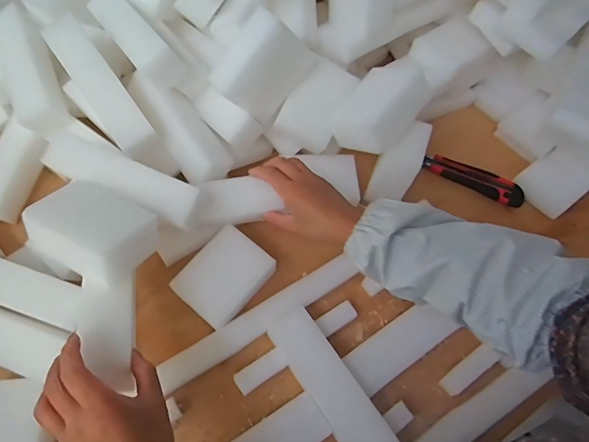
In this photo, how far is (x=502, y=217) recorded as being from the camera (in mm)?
670

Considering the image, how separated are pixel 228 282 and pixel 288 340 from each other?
0.104 m

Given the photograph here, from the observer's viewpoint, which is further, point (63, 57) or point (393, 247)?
point (63, 57)

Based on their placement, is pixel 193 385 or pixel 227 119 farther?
pixel 227 119

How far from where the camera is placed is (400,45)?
74.7 cm

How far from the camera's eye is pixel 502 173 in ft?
2.602

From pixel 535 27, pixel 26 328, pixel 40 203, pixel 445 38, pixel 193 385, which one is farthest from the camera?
pixel 445 38

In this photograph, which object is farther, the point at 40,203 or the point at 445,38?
the point at 445,38

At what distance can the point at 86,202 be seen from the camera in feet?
1.331

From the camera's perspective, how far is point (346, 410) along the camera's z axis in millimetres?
463

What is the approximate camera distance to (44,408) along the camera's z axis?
30.5cm

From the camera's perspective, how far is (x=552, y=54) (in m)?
0.554

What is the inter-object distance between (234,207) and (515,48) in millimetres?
427

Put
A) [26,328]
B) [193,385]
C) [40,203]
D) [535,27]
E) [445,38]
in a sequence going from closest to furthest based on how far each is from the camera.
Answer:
1. [40,203]
2. [26,328]
3. [193,385]
4. [535,27]
5. [445,38]

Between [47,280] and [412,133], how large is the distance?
0.497 m

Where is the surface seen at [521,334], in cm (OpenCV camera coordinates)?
(20.2, 10.2, 38.9)

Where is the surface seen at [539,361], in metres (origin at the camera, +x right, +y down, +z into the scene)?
(0.224, 0.129, 0.401)

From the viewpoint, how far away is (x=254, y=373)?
0.498 meters

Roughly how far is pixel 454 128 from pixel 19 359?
77.7 cm

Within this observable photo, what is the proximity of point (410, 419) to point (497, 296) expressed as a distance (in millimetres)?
177

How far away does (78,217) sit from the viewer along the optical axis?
39.7 cm

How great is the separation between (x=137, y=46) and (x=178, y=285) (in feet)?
1.016

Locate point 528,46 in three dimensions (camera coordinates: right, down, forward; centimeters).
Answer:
(29.9, -22.4, 55.8)
